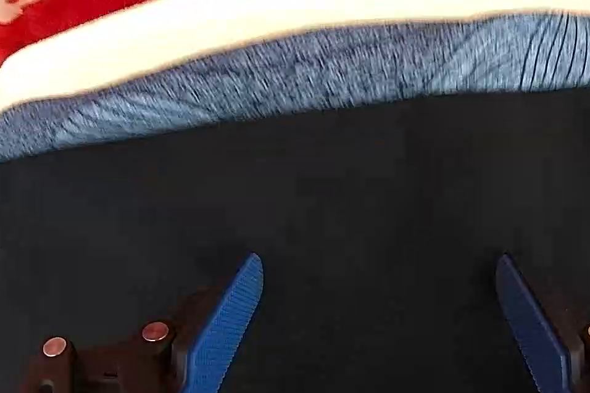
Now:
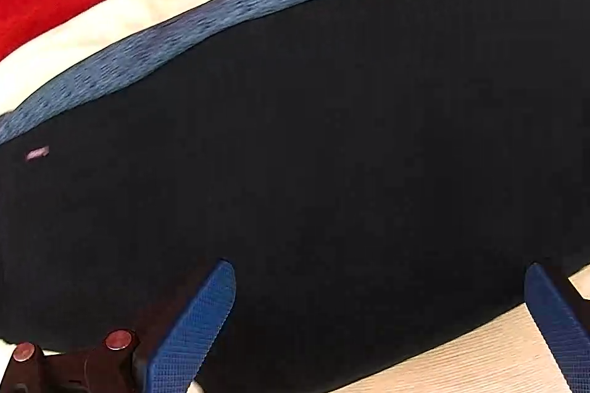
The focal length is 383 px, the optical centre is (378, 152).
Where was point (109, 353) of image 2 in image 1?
on the gripper
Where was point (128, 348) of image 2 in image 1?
on the gripper
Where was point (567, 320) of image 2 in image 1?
on the gripper
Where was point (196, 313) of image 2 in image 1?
on the gripper
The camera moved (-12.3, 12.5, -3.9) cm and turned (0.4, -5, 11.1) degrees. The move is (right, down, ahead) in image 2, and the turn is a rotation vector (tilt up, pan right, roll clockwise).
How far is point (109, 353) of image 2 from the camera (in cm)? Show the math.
Match in image 1: it moves with the camera, so can't triangulate
Estimated depth ≈ 5.9 cm
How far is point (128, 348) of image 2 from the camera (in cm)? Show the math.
Match in image 1: it moves with the camera, so can't triangulate
Estimated depth ≈ 6.3 cm
